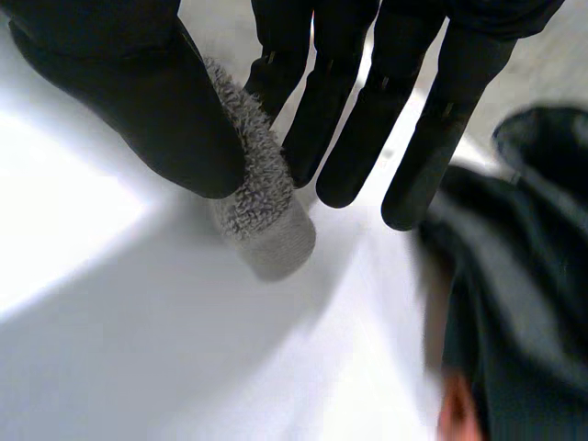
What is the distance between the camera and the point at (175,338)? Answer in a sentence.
Seen from the camera, the point at (175,338) lies at a depth of 0.147 m.

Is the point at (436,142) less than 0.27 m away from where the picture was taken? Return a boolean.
True

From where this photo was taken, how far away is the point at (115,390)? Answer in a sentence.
The distance from the camera to the point at (115,390) is 0.129 m.

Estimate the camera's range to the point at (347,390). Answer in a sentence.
The point at (347,390) has a depth from the camera of 0.177 m.

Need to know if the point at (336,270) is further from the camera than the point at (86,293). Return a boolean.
True

